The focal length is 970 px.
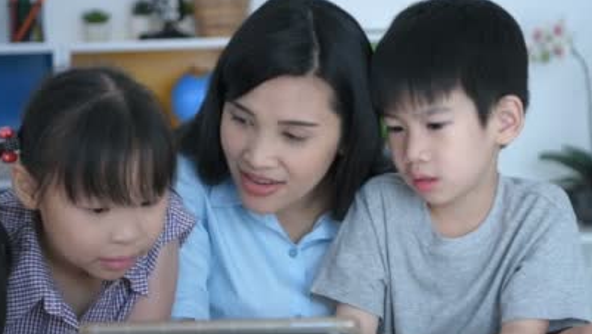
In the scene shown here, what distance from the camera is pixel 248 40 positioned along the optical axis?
1.29 meters

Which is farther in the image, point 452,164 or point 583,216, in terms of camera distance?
point 583,216

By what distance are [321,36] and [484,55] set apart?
22 cm

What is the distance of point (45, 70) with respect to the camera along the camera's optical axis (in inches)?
122

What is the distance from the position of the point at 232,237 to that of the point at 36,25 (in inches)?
68.2

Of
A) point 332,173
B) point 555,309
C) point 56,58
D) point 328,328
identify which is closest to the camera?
point 328,328

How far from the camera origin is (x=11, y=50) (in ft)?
9.23

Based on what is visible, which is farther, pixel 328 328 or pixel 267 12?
pixel 267 12

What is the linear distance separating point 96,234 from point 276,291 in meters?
0.38

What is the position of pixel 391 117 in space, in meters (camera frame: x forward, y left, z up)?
(1.26, -0.12, 0.06)

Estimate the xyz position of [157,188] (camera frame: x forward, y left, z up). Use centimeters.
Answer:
(110, 16, -2)

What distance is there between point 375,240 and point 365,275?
0.06 meters

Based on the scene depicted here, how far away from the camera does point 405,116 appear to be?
4.08 ft

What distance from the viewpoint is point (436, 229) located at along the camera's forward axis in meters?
1.28

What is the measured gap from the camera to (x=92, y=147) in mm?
1062

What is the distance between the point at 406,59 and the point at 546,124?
2131 mm

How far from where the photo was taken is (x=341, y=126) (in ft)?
4.38

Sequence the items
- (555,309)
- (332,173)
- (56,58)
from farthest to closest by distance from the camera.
(56,58) → (332,173) → (555,309)

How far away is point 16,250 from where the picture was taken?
117 centimetres

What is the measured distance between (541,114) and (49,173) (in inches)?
96.3

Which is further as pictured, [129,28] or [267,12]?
[129,28]

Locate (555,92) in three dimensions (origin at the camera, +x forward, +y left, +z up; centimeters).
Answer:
(325, -87, 25)

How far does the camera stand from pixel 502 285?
1243 mm
